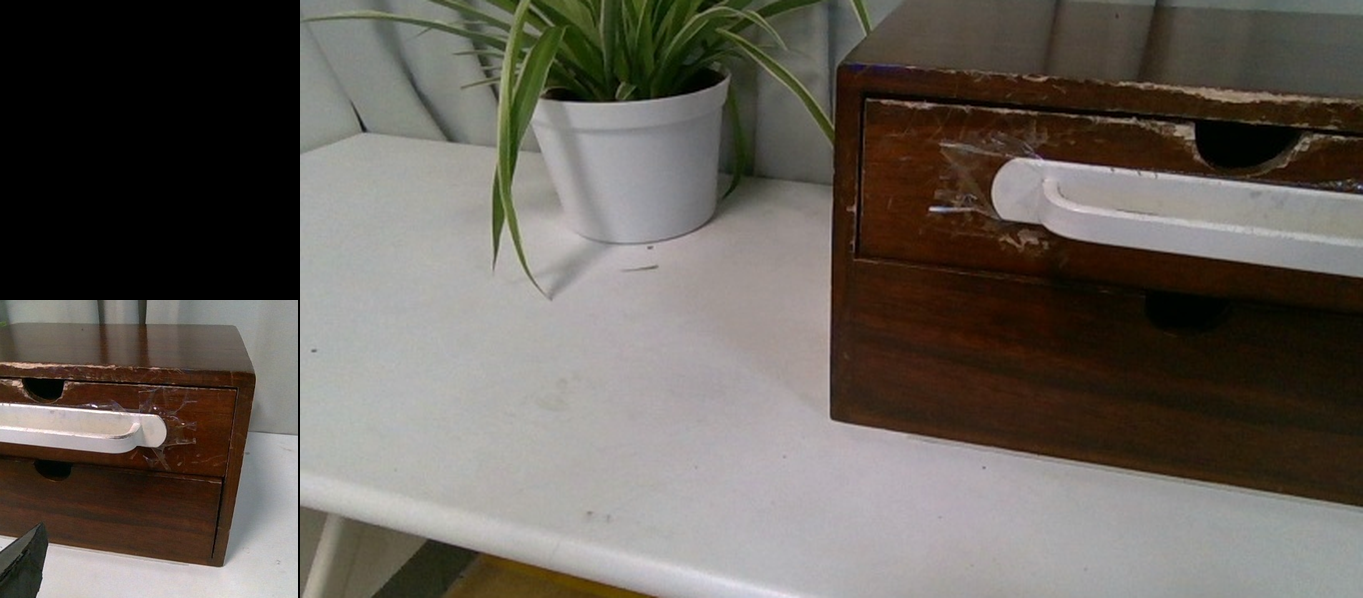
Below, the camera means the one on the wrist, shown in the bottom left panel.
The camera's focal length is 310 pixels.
Query: How far off is the drawer at (205, 433) from whoever took this picture? [cm] Tell me briefly.
Result: Around 25.5 centimetres.
Query: The drawer at (205, 433) sideways from the fingers: how far? [cm] Tell me briefly.
Result: For the drawer at (205, 433): 4.3 centimetres right.
